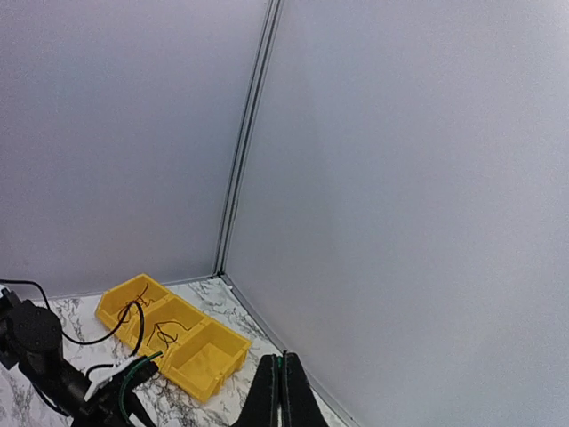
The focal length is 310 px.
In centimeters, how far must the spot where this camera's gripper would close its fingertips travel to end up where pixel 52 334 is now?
29.2

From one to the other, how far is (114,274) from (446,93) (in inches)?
37.59

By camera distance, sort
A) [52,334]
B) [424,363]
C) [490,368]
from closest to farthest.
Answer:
[52,334] → [490,368] → [424,363]

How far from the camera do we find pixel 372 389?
21.73 inches

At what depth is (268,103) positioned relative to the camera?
81.6cm

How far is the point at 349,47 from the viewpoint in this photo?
579 mm

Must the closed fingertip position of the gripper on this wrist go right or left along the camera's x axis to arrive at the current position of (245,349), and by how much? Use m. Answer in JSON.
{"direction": "left", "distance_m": 0.072}

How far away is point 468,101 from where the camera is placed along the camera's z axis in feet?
1.297

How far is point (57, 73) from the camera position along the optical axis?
0.531 m

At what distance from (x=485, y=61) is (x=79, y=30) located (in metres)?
0.813

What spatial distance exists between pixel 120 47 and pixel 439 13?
68.6 cm

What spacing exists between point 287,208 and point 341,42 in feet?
1.374

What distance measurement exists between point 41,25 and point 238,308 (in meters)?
0.919

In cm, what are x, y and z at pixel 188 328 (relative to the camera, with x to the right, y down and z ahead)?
(-23.2, 30.6, 73.6)

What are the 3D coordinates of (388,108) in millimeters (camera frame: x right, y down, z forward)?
(205, -190, 521)

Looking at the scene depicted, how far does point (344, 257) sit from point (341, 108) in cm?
31.2

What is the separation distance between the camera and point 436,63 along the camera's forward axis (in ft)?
1.406

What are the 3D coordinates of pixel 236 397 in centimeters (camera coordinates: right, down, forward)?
(-9.1, 40.9, 58.6)

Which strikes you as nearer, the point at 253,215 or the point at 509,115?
the point at 509,115

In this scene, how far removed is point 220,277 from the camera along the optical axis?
1.044 meters

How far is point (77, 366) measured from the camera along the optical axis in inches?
20.55

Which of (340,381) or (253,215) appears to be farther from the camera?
(253,215)

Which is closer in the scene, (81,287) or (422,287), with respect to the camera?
(422,287)

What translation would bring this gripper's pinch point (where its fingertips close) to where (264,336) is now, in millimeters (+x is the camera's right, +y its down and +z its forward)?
(-36, 291, 698)

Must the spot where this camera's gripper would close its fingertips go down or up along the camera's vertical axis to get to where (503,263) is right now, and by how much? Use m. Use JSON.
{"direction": "down", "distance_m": 0.026}

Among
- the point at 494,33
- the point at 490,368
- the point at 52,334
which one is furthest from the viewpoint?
the point at 490,368

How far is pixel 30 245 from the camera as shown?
0.639 m
